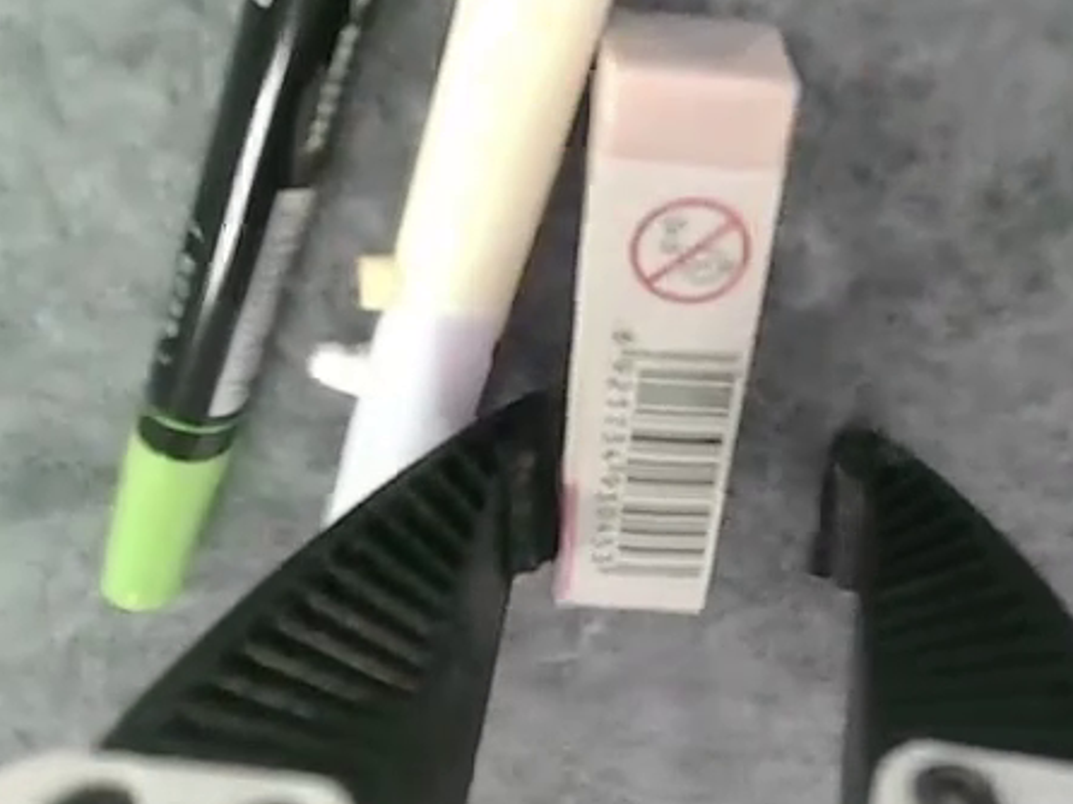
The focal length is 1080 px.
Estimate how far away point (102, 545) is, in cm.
13.6
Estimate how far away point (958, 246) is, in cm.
10.8
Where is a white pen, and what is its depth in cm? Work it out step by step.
Position in the image: (511, 49)
Endpoints: (437, 82), (574, 118)
Size in the image = sqrt((574 - 437)**2 + (118 - 82)**2) = 142 px
Physical size ~ 1.2 cm
Distance = focal length * physical size / size in the image = 1080 * 1.2 / 142 = 9.1 cm
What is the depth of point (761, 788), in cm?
15.1
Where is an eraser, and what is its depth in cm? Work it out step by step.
Position in the image: (672, 309)
Endpoints: (577, 307), (759, 323)
Size in the image = sqrt((759 - 577)**2 + (323 - 307)**2) = 183 px
Physical size ~ 1.6 cm
Distance = focal length * physical size / size in the image = 1080 * 1.6 / 183 = 9.4 cm
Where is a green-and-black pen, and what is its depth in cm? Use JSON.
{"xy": [282, 167], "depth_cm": 9.8}
